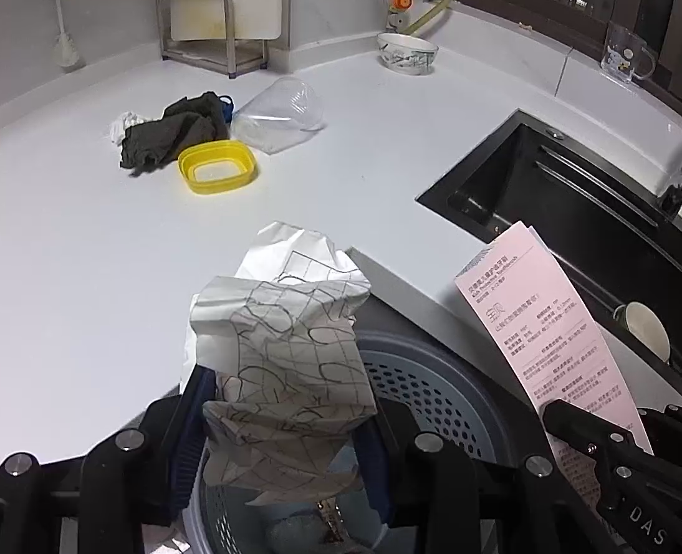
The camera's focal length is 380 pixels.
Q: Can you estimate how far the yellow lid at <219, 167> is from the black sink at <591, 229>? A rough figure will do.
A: 62 cm
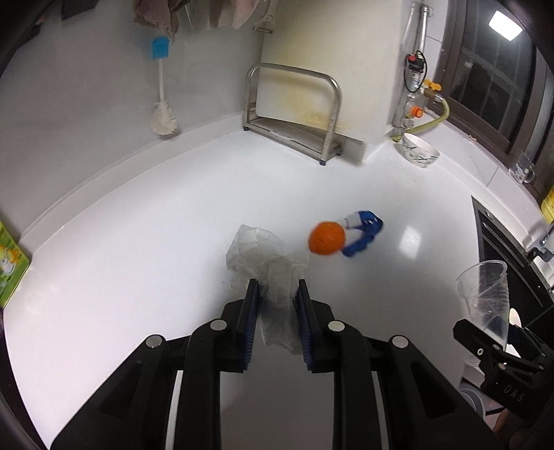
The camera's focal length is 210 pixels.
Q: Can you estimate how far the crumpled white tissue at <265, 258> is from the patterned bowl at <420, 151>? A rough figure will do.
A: 51 cm
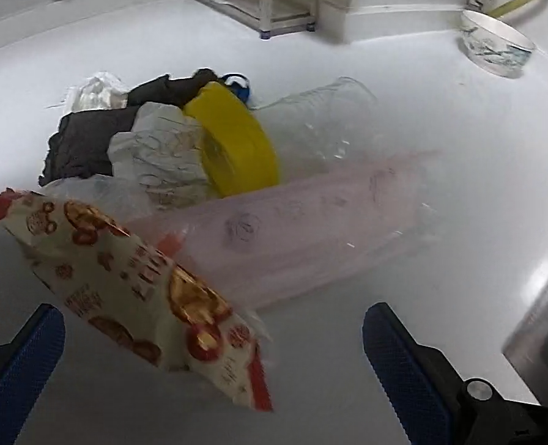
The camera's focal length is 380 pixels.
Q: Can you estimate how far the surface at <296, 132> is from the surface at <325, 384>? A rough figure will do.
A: 15 cm
